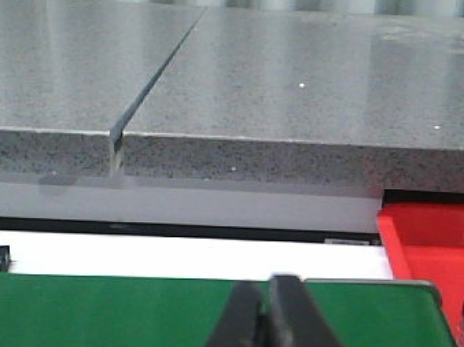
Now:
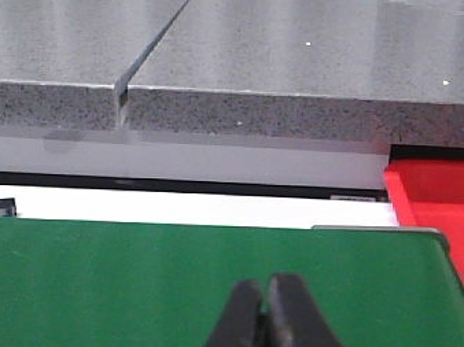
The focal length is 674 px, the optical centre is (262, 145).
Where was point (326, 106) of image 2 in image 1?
[319, 152]
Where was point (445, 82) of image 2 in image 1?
[436, 127]
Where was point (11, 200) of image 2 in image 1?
[6, 248]
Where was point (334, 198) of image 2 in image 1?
[328, 241]
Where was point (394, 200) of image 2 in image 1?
[387, 245]
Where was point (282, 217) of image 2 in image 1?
[276, 262]
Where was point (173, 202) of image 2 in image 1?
[168, 247]
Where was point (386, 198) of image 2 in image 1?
[379, 241]
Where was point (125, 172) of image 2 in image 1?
[120, 216]
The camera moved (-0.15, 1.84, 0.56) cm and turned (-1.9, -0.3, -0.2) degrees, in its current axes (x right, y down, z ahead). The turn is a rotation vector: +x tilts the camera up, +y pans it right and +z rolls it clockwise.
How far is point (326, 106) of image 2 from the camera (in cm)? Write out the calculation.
In image 1: (319, 152)
Lens distortion: small
Without the rotation = (319, 152) rotated by (1.9, 0.3, 0.2) degrees = (323, 130)
Disparity in y = 130 - 106 = 24 px
Pixels from centre = 130 - 145 = -15 px
Depth = (focal length * move down - pixels from centre * move ahead) / disparity = (674 * 1.84 - (-15) * 0.56) / 24 = (1240.16 - (-8.4)) / 24 = 1248.56 / 24 = 52.0 cm
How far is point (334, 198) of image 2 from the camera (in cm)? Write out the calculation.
In image 1: (328, 241)
Lens distortion: small
Without the rotation = (328, 241) rotated by (1.9, 0.3, 0.2) degrees = (331, 219)
Disparity in y = 219 - 198 = 21 px
Pixels from centre = 219 - 145 = 74 px
Depth = (focal length * move down - pixels from centre * move ahead) / disparity = (674 * 1.84 - 74 * 0.56) / 21 = (1240.16 - 41.44) / 21 = 1198.72 / 21 = 57.1 cm
